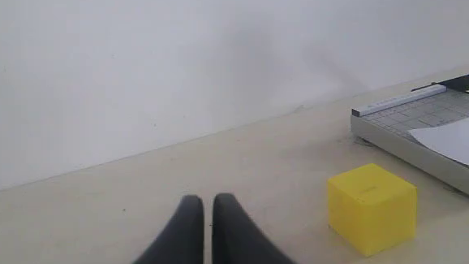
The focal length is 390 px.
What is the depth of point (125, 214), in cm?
51.3
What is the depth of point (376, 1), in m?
0.715
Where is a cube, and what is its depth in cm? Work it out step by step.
Position in the image: (372, 209)
Opposite edges: (372, 163), (372, 255)
Size in the image = 255 - 163 = 92 px
Physical size ≈ 9.6 cm
Distance from the camera = focal length × physical size / size in the image = 390 × 9.6 / 92 = 40.7 cm
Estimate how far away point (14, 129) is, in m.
0.626
